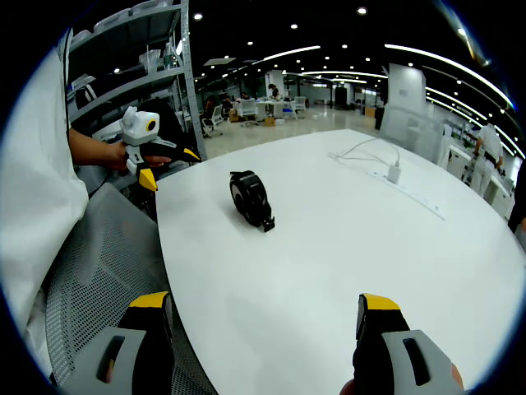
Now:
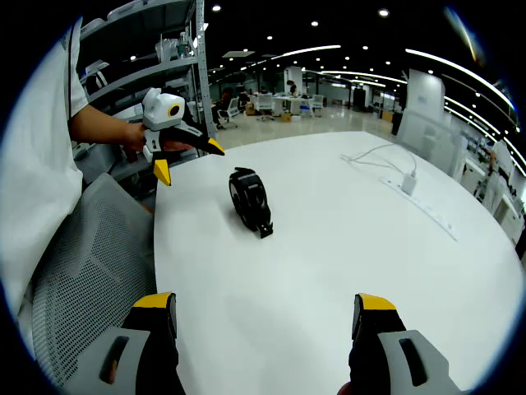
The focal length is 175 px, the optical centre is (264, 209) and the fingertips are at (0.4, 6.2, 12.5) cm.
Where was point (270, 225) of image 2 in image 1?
[272, 219]
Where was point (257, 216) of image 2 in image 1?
[259, 212]
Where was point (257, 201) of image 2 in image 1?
[259, 198]
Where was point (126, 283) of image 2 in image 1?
[136, 289]
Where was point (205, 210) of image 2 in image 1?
[208, 212]
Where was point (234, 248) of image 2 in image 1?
[237, 245]
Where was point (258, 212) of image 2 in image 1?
[260, 209]
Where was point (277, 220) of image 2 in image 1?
[276, 215]
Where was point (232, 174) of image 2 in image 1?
[232, 177]
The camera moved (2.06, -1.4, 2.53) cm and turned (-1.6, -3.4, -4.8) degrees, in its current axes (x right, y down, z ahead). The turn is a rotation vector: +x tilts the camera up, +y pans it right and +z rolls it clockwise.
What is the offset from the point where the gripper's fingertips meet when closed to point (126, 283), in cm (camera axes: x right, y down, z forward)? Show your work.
Match in image 1: (136, 289)
Lens distortion: too large to triangulate
Depth ≈ 18.1 cm
Right of the camera ≈ -20.6 cm
Down from the camera ≈ 11.0 cm
From the fingertips = (right, down, depth) − fingertips = (-20.6, 11.0, 18.1) − (0.4, 6.2, 12.5) = (-21.0, 4.8, 5.6) cm
Is that point where the fingertips would close? no
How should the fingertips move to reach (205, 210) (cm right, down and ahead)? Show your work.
Match in image 1: (208, 212)
Lens distortion: small
With the camera's turn undone = (208, 212) rotated by (1.6, 3.4, 4.8) degrees = (219, 203)
Disparity in x = 219 − 205 = 14 px
Pixels from centre = 219 − 264 = -45 px
Depth = (focal length × move right − pixels from centre × move ahead) ÷ disparity = (175 × 2.06 − (-45) × 2.53) ÷ 14 = (360.5 − (-113.85)) ÷ 14 = 474.35 ÷ 14 = 33.9 cm
Right of the camera ≈ -11.9 cm
Down from the camera ≈ 0.2 cm
From the fingertips = (right, down, depth) − fingertips = (-11.9, 0.2, 33.9) − (0.4, 6.2, 12.5) = (-12.3, -6.0, 21.4) cm
Is that point where the fingertips would close? no
